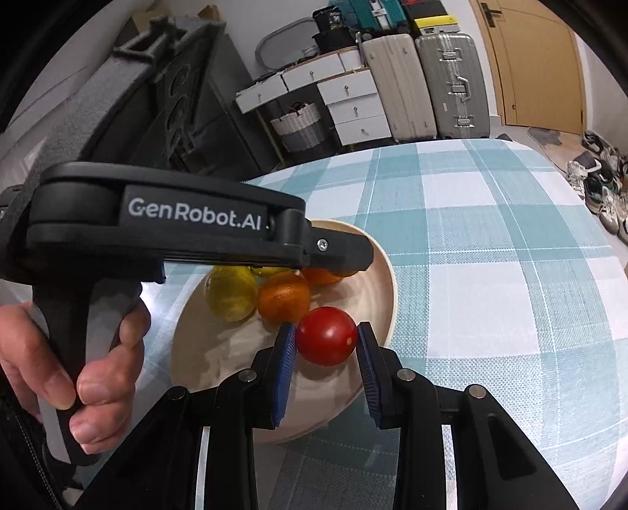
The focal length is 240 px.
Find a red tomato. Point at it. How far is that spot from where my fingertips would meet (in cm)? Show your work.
Where the fingertips would meet: pixel (327, 338), depth ≈ 12.9 cm
Red tomato: pixel (325, 337), depth ≈ 11.5 cm
Forward = object depth − fingertip depth = 11.5 − 12.9 = -1.4 cm
Right of the fingertips ≈ -0.1 cm
Down from the fingertips ≈ -0.5 cm
Distance = √(forward² + right² + down²) = √((-1.4)² + (-0.1)² + (-0.5)²) = 1.5 cm
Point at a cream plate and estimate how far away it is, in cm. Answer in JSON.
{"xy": [210, 347], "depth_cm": 19.1}
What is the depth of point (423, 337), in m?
0.140
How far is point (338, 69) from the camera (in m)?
1.037
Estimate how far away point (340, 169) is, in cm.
34.7
